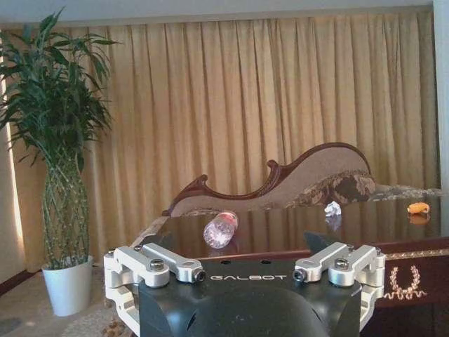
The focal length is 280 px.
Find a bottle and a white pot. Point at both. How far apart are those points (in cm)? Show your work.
Bottle: at (219, 231), depth ≈ 64.1 cm
White pot: at (67, 284), depth ≈ 190.2 cm
Offset across the image ≈ 126.2 cm
Depth offset = 190.2 - 64.1 = 126.1 cm
Total distance = sqrt(offset across the image^2 + depth offset^2) = sqrt(126.2^2 + 126.1^2) = 178.4 cm
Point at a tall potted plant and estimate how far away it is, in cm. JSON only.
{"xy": [52, 105], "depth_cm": 184.1}
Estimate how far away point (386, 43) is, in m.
2.769
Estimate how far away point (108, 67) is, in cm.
261.0
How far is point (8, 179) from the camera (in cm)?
249.8
